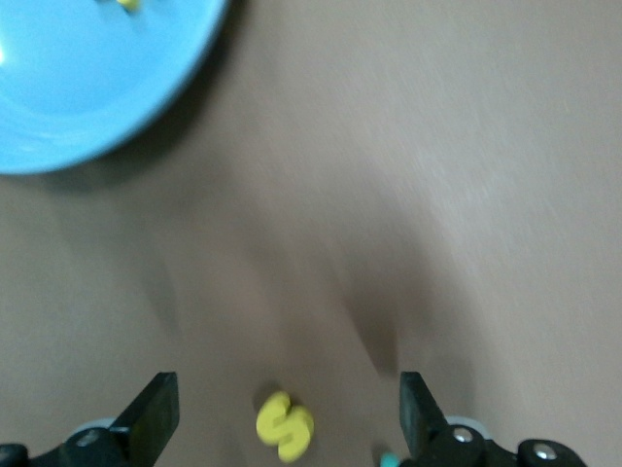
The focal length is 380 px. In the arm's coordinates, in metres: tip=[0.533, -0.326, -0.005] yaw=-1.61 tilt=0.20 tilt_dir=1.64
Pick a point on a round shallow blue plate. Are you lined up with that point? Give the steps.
Round shallow blue plate: pixel (91, 68)
Where the gripper would land: (292, 376)
Gap right in the image ≈ -0.088 m
Gap up in the image ≈ 0.139 m
Image right, in the arm's axes = (cos(yaw), sin(yaw)) = (cos(-1.61), sin(-1.61)) = (-0.039, -0.999)
Image up, in the arm's axes = (-sin(yaw), cos(yaw)) = (0.999, -0.039)
Move = gap right × image right + gap up × image up = -0.088 × (-0.039, -0.999) + 0.139 × (0.999, -0.039) = (0.142, 0.082) m
Target = tip + move = (0.533, -0.326) + (0.142, 0.082) = (0.675, -0.244) m
Distance to move = √(0.142² + 0.082²) = 0.164 m
Lined up (within 0.02 m)? 0.164 ≥ 0.02, so no
